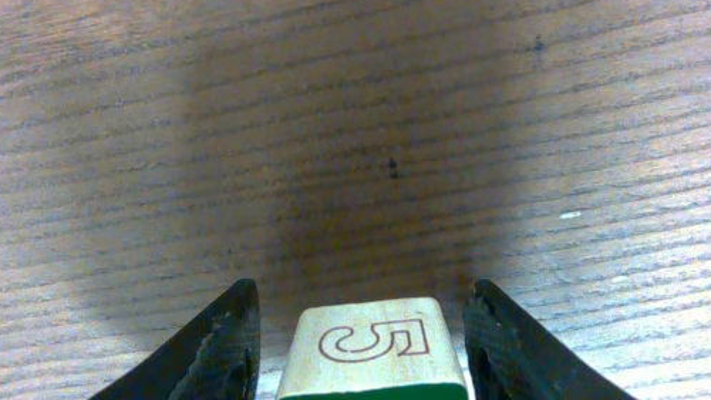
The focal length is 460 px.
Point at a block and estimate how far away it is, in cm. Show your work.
Pixel: (371, 348)
Endpoints: (290, 348), (452, 348)
Apparent size = 452 - 290 = 162 px
Physical size ≈ 2.9 cm
Distance from the camera = focal length × physical size / apparent size = 460 × 2.9 / 162 = 8.2 cm
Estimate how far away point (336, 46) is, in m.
0.094
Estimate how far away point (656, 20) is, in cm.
9.2
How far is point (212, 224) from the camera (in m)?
0.098
